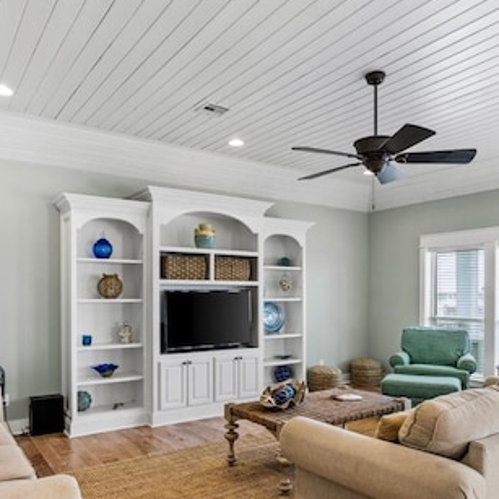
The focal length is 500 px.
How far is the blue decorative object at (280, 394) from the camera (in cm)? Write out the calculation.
Opposite edges: (258, 403), (307, 388)
True span: about 36.5 cm
Apparent span = sqrt((307 - 258)^2 + (403 - 388)^2) = 51 px
Depth = focal length * true span / apparent span = 500 * 36.5 / 51 = 357.8 cm
